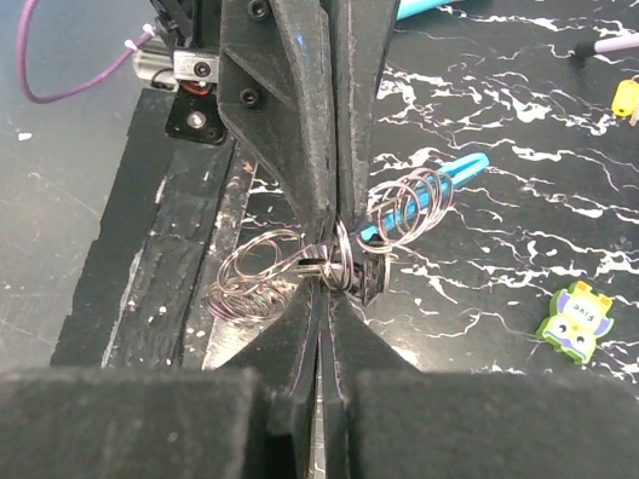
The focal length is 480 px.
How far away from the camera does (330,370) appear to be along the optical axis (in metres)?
0.078

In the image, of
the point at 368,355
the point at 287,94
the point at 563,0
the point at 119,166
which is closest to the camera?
the point at 368,355

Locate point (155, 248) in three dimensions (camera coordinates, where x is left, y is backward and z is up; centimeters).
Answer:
(17.4, -50.5, -0.9)

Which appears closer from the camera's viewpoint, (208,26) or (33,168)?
(208,26)

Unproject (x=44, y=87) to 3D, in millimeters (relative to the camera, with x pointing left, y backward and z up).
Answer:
(329, -562, 182)

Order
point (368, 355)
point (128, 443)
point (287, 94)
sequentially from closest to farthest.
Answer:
1. point (128, 443)
2. point (368, 355)
3. point (287, 94)

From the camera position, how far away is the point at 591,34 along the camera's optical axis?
554 millimetres

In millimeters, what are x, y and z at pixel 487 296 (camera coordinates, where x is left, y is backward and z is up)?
(-170, -479, -58)

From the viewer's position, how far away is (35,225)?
0.516 m

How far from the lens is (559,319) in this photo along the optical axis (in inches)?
17.81

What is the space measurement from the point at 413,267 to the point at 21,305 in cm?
40.7

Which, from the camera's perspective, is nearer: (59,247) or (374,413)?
(374,413)

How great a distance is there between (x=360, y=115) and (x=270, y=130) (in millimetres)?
49

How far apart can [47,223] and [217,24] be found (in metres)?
0.435

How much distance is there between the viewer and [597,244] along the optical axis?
19.23 inches

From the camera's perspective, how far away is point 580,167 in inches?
20.14

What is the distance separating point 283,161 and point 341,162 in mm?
33

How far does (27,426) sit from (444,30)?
2.026 ft

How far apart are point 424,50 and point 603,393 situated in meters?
0.585

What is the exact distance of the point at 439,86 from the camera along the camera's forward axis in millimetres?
543

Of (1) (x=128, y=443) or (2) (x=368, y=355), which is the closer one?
(1) (x=128, y=443)

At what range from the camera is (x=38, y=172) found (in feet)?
1.747

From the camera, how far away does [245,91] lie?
16.6 centimetres
